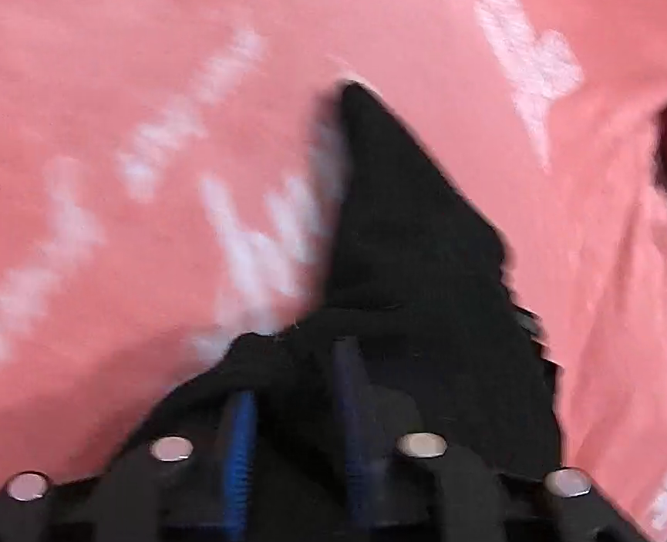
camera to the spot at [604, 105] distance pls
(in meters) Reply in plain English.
From the lens, the spot at [604, 105] is about 0.682 m away.

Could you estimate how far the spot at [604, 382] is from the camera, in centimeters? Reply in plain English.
In camera coordinates, the spot at [604, 382] has a depth of 57.2 cm.

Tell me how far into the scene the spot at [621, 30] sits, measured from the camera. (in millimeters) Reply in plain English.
Relative to the camera, the spot at [621, 30] sits at a depth of 641 mm.

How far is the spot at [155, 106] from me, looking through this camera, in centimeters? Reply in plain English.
From the lens, the spot at [155, 106] is about 13.7 cm away.

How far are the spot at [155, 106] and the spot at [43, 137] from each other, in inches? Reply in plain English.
Straight-line distance, the spot at [155, 106] to the spot at [43, 137]: 1.6 in.

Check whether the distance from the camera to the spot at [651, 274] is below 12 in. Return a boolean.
false

